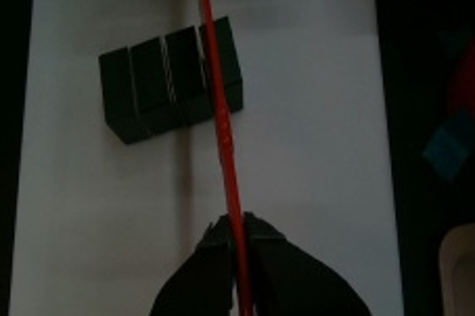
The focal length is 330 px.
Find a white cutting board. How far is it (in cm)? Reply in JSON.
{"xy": [103, 222], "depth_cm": 23.9}
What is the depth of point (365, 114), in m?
0.236
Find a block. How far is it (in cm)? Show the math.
Position in the image: (122, 118)
Endpoints: (103, 101), (131, 94)
Size in the image = sqrt((131 - 103)^2 + (101 - 94)^2) = 29 px
Physical size: about 1.9 cm
Depth = focal length * physical size / size in the image = 330 * 1.9 / 29 = 21.6 cm
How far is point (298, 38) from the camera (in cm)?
24.6
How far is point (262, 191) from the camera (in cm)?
23.3
